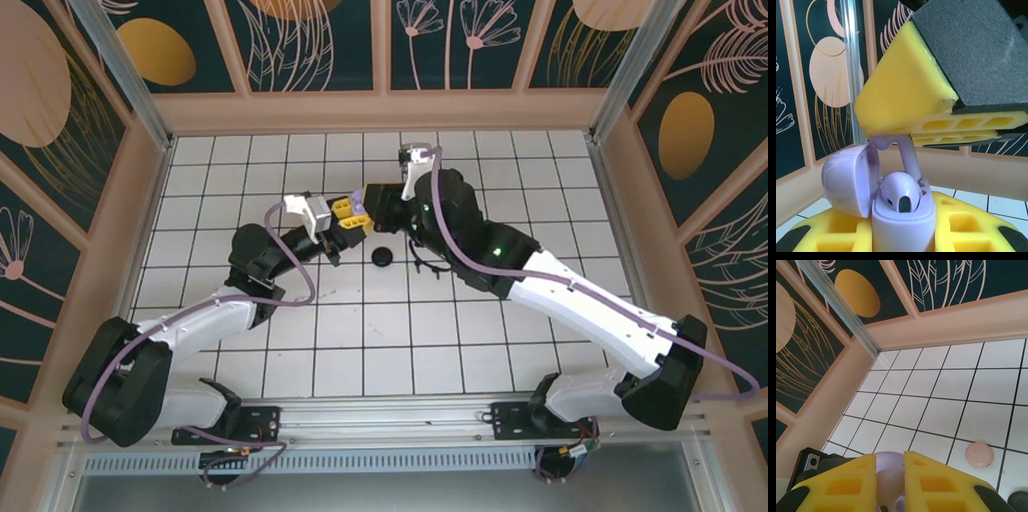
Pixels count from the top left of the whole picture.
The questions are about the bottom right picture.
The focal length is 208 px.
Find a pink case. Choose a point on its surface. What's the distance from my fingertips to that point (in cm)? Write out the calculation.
Where the fingertips would meet: at (890, 464), depth ≈ 9.3 cm
Pink case: at (979, 455), depth ≈ 38.7 cm
Forward = object depth - fingertip depth = 38.7 - 9.3 = 29.4 cm
Right of the fingertips ≈ 17.3 cm
Down from the fingertips ≈ 9.1 cm
Total distance = √(forward² + right² + down²) = √(29.4² + 17.3² + 9.1²) = 35.3 cm
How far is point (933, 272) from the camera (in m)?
0.52
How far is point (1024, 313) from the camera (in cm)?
50.3
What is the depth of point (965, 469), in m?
0.41
